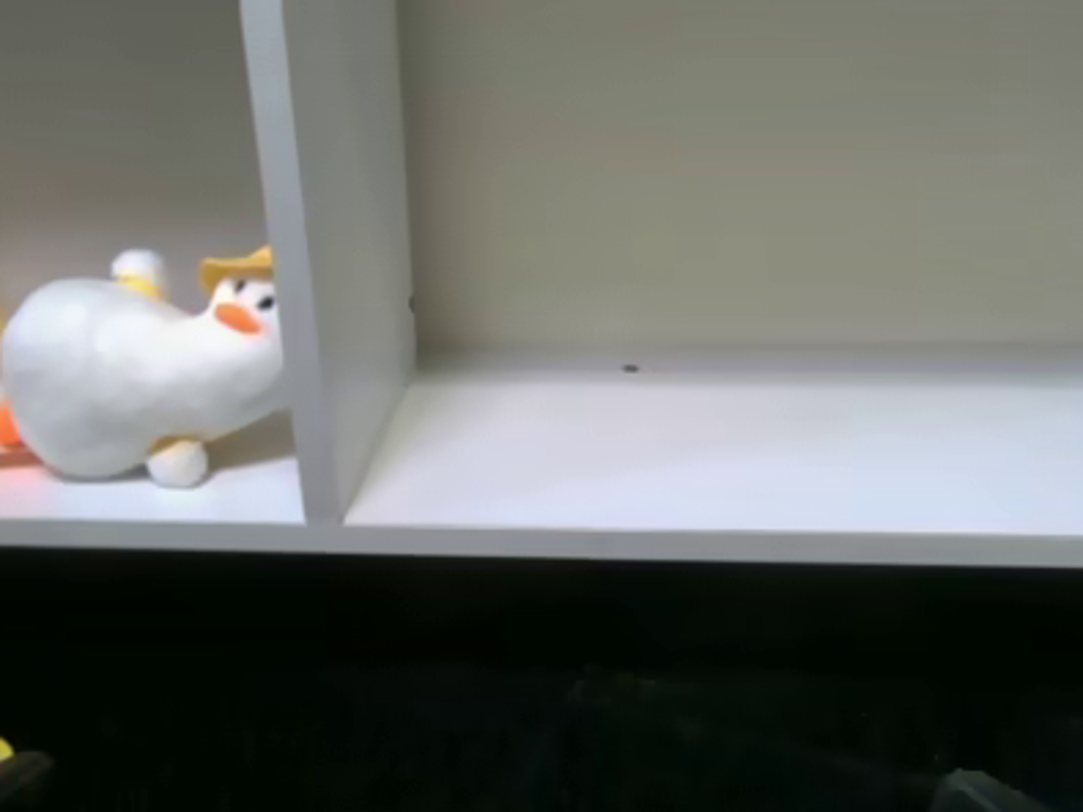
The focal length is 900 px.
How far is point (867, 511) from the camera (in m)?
0.314
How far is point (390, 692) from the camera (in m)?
0.375
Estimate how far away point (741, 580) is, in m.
0.437
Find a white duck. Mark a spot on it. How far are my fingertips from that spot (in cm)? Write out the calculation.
Where the fingertips would meet: at (499, 778), depth ~ 9.9 cm
White duck: at (138, 379), depth ~ 33.4 cm
Forward = object depth - fingertip depth = 33.4 - 9.9 = 23.5 cm
Right of the fingertips ~ -13.4 cm
Down from the fingertips ~ -7.6 cm
Total distance = sqrt(forward**2 + right**2 + down**2) = sqrt(23.5**2 + (-13.4)**2 + (-7.6)**2) = 28.1 cm
